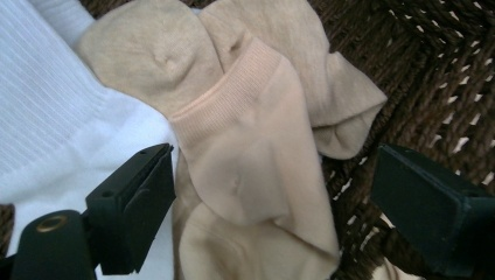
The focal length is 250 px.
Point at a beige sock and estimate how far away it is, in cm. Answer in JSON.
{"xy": [145, 49], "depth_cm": 12.1}
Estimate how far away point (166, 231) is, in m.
0.13
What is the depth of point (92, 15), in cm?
14.6
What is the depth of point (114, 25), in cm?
12.2
